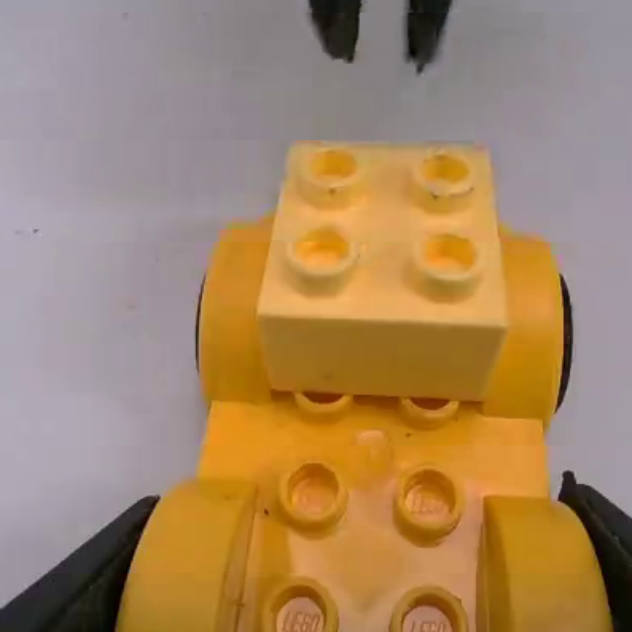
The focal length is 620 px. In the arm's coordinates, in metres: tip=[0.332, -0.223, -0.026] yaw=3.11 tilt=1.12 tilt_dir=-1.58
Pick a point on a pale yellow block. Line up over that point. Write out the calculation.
Pale yellow block: at (386, 271)
Where the gripper would land: (363, 524)
Gap right in the picture ~ 0.004 m
Gap up in the picture ~ 0.023 m
Picture right, in the arm's axes = (cos(yaw), sin(yaw)) = (cos(3.11), sin(3.11)) = (-1.000, 0.032)
Picture up, in the arm's axes = (-sin(yaw), cos(yaw)) = (-0.032, -1.000)
Move = gap right * picture right + gap up * picture up = 0.004 * (-1.000, 0.032) + 0.023 * (-0.032, -1.000) = (-0.005, -0.023) m
New position = tip + move = (0.332, -0.223) + (-0.005, -0.023) = (0.327, -0.246) m
Length of the move = sqrt((-0.005)**2 + (-0.023)**2) = 0.024 m
Lined up already (within 0.02 m)? 0.024 >= 0.02, so no
